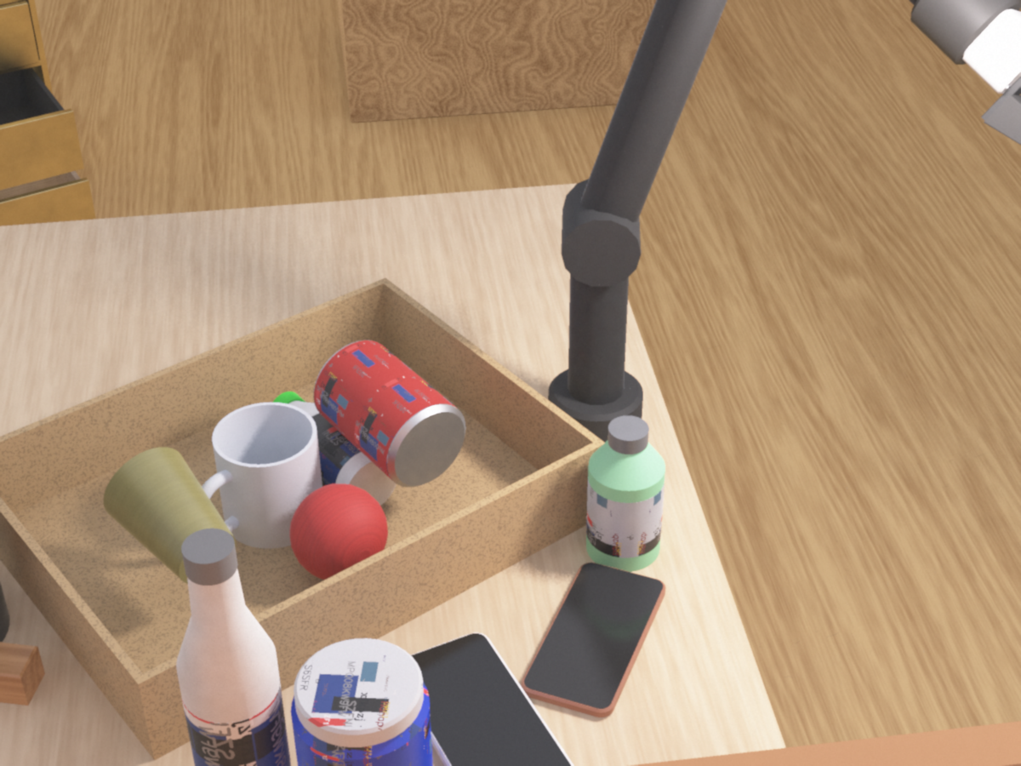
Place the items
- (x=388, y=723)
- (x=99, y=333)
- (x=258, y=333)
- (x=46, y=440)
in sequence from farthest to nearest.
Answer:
1. (x=99, y=333)
2. (x=258, y=333)
3. (x=46, y=440)
4. (x=388, y=723)

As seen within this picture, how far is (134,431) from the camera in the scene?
4.325ft

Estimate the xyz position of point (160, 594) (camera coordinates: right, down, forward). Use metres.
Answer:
(-0.264, 0.160, 1.206)

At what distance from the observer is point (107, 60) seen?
11.030ft

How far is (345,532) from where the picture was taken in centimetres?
117.1

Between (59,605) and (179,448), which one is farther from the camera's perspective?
(179,448)

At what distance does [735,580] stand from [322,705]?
3.970ft

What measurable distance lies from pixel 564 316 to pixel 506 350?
77 mm

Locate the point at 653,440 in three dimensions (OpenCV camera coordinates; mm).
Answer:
(122, 49, 1356)

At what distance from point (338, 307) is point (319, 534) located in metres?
0.29

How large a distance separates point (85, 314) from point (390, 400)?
1.455 feet

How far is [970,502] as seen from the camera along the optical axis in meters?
2.22

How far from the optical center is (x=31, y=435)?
1.25 m

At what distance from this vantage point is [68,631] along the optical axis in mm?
1145

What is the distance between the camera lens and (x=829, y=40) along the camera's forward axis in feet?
11.22

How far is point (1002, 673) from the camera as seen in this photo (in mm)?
1960

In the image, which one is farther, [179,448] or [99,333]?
[99,333]
